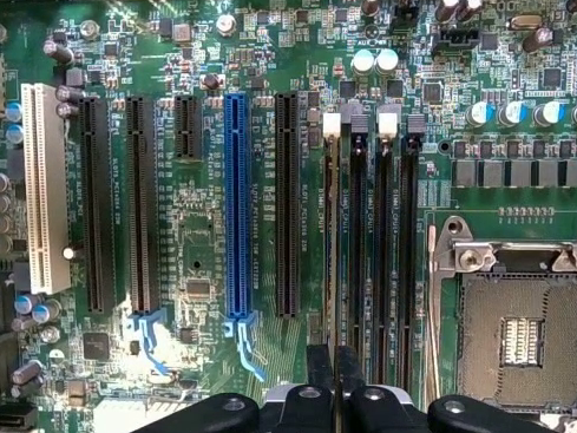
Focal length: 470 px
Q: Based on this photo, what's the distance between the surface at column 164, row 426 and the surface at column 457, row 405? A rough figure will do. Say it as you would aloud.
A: sixty-three millimetres
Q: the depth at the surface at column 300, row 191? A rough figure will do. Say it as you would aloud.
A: one hundred eighty-nine millimetres
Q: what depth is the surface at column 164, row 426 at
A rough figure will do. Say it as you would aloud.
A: ninety-one millimetres
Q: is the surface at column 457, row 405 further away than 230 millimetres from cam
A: no
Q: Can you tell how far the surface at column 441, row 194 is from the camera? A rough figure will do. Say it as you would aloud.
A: one hundred eighty-four millimetres
